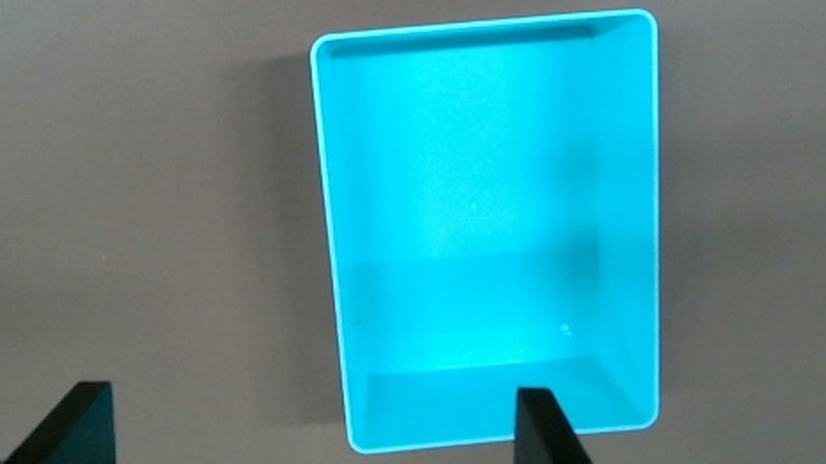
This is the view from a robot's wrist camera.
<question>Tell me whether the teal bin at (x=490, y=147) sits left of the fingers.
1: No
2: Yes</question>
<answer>1</answer>
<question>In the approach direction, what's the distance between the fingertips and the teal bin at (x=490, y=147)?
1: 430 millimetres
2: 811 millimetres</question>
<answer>1</answer>
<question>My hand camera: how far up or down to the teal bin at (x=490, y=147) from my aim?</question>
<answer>Up: 12 millimetres</answer>
